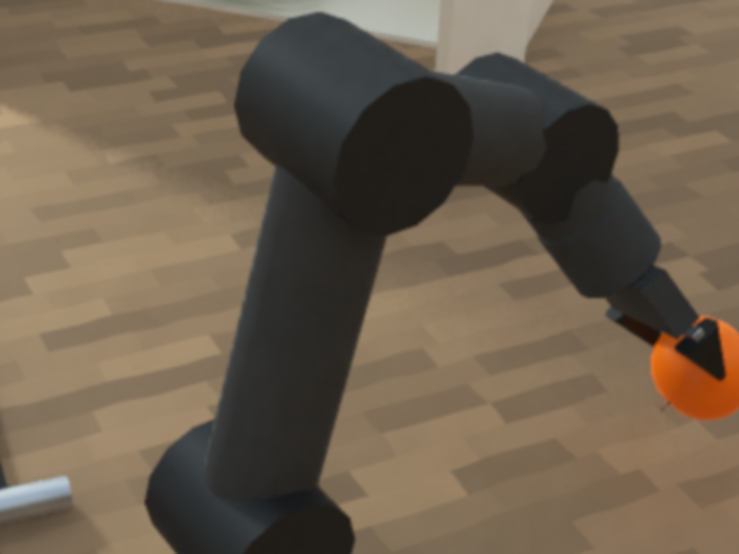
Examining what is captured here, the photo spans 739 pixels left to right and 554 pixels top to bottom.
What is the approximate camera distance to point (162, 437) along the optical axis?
118.9 cm

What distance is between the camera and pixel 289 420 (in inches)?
32.28

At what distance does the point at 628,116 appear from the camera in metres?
1.749

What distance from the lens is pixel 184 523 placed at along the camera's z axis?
2.827ft

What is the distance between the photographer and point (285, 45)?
0.770 m

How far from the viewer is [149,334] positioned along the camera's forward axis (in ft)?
4.306

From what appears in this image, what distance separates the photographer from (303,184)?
30.15 inches
